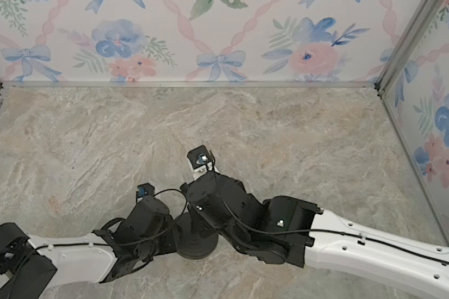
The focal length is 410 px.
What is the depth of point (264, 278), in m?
0.874
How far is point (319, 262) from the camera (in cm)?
50.2
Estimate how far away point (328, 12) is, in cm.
107.5
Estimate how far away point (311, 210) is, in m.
0.526
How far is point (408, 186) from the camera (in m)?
1.018
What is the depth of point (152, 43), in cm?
115.6
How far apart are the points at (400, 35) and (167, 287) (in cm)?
92.0
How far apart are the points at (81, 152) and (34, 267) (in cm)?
59.0
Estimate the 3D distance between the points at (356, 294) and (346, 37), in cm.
67.8
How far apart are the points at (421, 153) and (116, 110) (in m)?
0.847
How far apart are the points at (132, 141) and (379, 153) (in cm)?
65.6
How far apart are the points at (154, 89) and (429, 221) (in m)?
0.785
